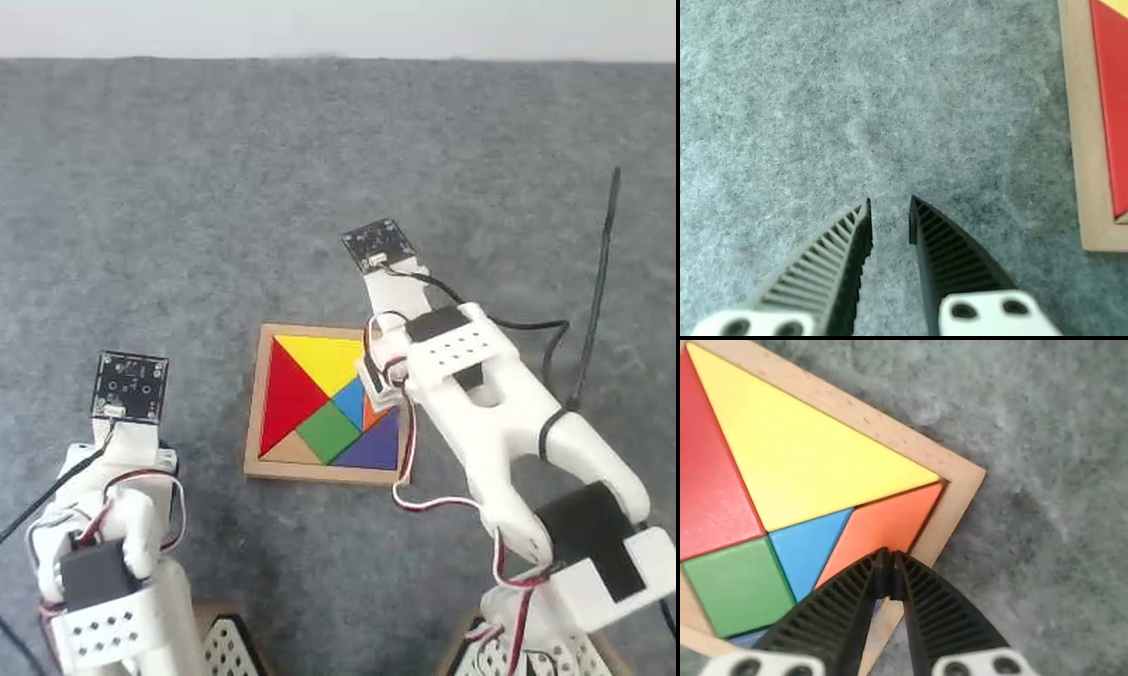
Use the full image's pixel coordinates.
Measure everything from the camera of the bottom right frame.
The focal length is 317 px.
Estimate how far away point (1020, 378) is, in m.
0.12
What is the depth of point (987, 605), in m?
0.14
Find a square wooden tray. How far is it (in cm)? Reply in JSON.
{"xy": [956, 504], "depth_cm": 12.4}
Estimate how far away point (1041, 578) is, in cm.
13.6
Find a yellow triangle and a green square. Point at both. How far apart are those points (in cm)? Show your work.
Yellow triangle: at (805, 458), depth ~ 12.1 cm
Green square: at (736, 593), depth ~ 13.4 cm
Offset in the image plane ~ 6.3 cm
Depth offset = 13.4 - 12.1 = 1.3 cm
Total distance = sqrt(offset in the image plane**2 + depth offset**2) = sqrt(6.3**2 + 1.3**2) = 6.4 cm
